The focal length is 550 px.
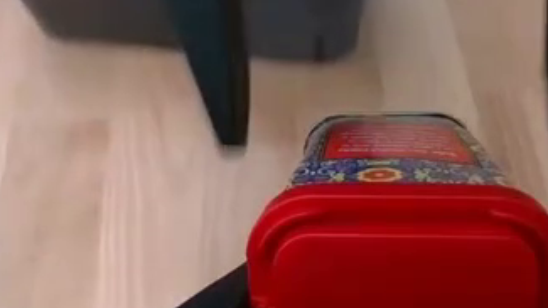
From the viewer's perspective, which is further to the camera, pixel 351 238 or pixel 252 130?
pixel 252 130

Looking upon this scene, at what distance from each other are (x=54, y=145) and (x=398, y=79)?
0.582 ft

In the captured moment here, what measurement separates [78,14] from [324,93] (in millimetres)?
130

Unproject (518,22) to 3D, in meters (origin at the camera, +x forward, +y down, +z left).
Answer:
(0.312, -0.077, -0.143)

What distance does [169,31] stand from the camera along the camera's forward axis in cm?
29.2

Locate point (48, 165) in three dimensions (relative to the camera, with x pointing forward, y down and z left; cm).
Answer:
(27.4, 0.6, 10.7)

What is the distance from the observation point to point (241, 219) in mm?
253

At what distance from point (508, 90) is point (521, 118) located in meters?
0.02

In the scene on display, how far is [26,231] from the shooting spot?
256mm

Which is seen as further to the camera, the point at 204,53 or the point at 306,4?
the point at 306,4

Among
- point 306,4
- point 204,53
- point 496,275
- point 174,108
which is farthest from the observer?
point 174,108

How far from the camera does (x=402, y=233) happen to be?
74mm

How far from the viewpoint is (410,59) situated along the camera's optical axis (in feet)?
0.98

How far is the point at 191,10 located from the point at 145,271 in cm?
16.2

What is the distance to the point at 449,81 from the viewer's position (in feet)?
0.95

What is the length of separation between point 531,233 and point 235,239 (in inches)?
7.30

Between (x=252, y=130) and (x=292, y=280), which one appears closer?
(x=292, y=280)

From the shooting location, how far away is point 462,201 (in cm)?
7.4

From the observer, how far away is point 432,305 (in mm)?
76

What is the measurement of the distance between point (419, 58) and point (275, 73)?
8.0cm

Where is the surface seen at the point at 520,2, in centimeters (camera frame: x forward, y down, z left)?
(32.1, -9.1, -14.8)

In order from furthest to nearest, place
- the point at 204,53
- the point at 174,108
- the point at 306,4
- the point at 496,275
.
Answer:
the point at 174,108 > the point at 306,4 > the point at 204,53 > the point at 496,275

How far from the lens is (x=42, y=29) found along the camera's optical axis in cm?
31.4
